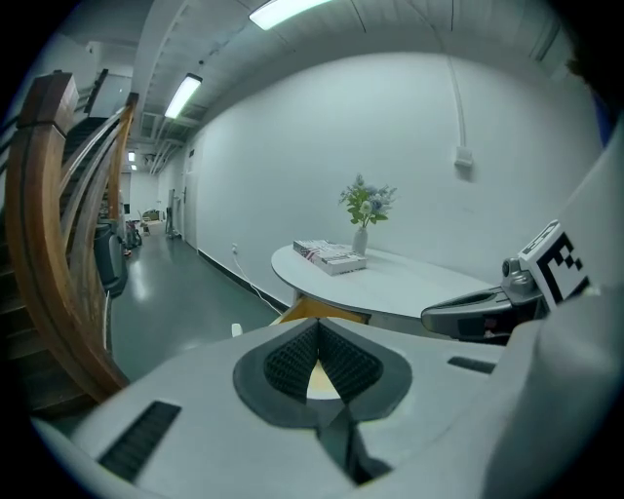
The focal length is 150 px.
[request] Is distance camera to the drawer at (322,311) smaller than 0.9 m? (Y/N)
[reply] Y
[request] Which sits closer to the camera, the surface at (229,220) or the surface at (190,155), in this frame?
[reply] Closer: the surface at (229,220)
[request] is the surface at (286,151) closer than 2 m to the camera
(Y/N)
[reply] Y
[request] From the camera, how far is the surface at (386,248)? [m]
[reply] 0.75 m from the camera.
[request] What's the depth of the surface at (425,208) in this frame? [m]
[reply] Depth: 0.63 m.
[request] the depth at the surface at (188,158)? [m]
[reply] Its depth is about 2.10 m.
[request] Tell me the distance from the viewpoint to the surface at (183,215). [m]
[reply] Around 2.37 m.
